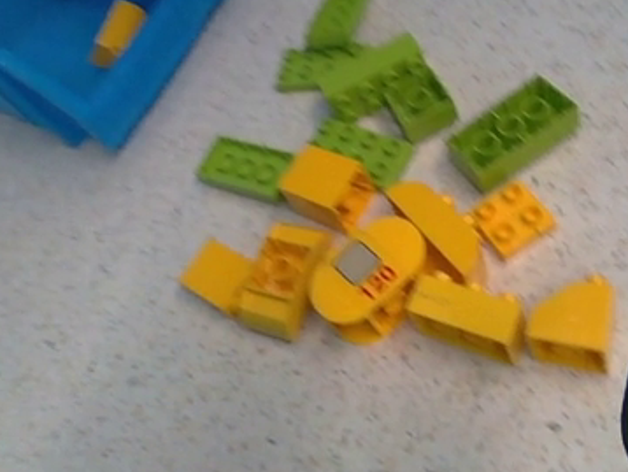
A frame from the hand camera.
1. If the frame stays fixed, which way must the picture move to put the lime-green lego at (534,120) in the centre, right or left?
Left
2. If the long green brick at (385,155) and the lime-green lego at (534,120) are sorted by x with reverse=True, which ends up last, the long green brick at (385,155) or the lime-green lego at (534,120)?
The long green brick
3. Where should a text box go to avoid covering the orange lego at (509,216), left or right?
Left
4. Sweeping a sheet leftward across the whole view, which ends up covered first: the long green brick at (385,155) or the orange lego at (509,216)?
The orange lego
